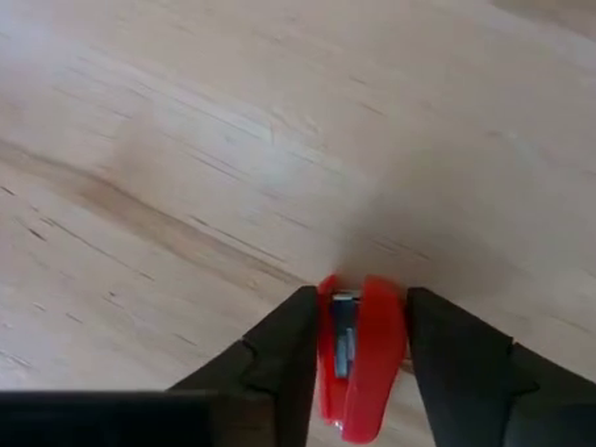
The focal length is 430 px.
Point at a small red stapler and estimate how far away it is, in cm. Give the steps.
Pixel: (359, 355)
Edges: (362, 283), (362, 443)
Size in pixels = 443 - 283 = 160 px
Actual size ≈ 4.0 cm
Distance = focal length * actual size / size in pixels = 430 * 4.0 / 160 = 10.8 cm
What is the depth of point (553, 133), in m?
0.11
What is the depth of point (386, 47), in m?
0.11
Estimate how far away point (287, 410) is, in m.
0.07
